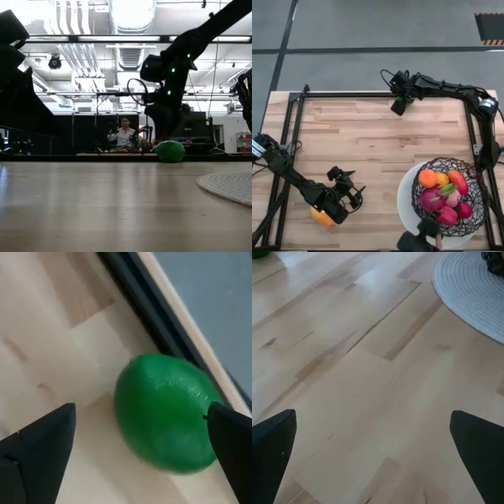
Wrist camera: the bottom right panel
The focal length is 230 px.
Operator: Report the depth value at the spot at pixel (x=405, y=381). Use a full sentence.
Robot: From the viewpoint of this photo, the spot at pixel (x=405, y=381) is 199 mm away.
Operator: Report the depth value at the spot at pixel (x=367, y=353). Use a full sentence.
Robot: From the viewpoint of this photo, the spot at pixel (x=367, y=353) is 224 mm away.
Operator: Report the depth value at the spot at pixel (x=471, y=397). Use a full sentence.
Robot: From the viewpoint of this photo, the spot at pixel (x=471, y=397) is 187 mm away.
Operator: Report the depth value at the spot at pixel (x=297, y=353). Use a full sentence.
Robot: From the viewpoint of this photo, the spot at pixel (x=297, y=353) is 225 mm away.
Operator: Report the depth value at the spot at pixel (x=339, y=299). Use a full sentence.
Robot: From the viewpoint of this photo, the spot at pixel (x=339, y=299) is 292 mm away.
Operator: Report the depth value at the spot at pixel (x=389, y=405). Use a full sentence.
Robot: From the viewpoint of this photo, the spot at pixel (x=389, y=405) is 183 mm away.
